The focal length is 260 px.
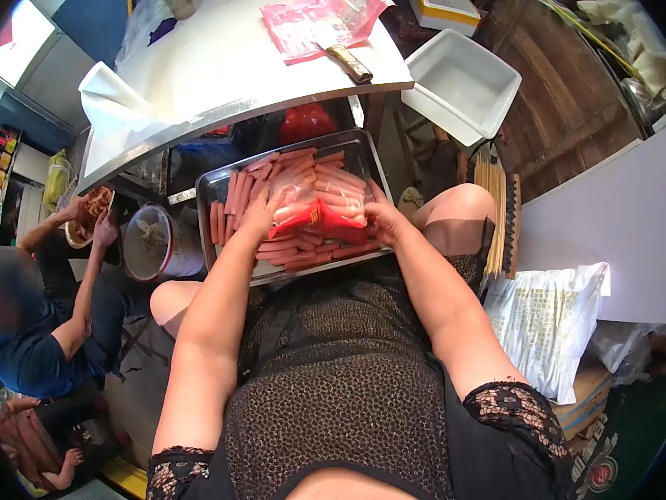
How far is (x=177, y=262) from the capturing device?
2.374 ft

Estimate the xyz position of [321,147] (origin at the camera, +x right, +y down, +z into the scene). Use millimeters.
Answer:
(-28, -262, 623)

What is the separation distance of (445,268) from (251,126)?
86.7 centimetres

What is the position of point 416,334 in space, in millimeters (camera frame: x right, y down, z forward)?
(147, 150, 418)

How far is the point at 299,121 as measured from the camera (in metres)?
0.73

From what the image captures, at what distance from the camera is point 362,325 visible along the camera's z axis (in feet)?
1.29

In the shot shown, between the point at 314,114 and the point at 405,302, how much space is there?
61.5cm

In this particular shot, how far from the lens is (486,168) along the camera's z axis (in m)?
0.62

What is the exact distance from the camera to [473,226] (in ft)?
1.31

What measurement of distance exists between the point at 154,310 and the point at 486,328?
1.884ft

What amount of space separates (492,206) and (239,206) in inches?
22.41

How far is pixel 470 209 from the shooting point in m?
0.39

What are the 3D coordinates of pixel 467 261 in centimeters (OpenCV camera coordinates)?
(23.5, 2.2, 40.2)

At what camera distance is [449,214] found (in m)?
0.41

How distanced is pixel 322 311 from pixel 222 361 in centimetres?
20.8

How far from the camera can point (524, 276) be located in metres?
0.63

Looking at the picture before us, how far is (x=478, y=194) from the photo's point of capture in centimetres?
40.2
